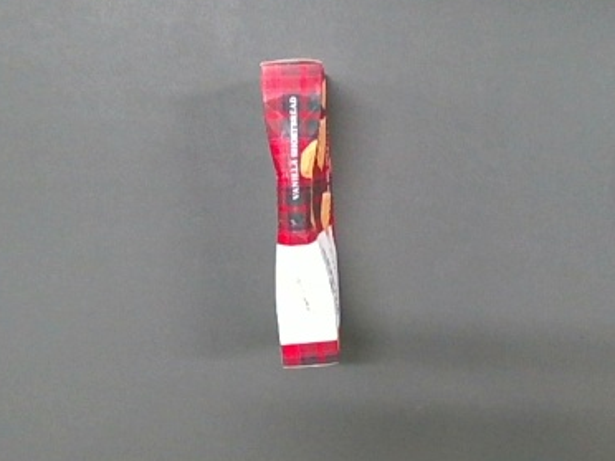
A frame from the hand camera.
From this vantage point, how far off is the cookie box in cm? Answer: 44.8
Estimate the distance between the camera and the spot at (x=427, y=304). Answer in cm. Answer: 55.2
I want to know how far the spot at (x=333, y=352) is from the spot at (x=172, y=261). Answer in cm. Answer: 16.9
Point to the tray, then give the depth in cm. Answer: no tray in this image
